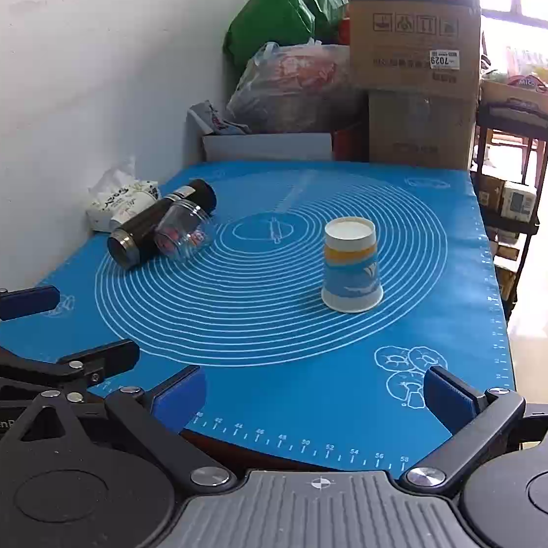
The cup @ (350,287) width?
A grasp on the cup @ (350,287) requires a jaw opening of about 5.4 cm.
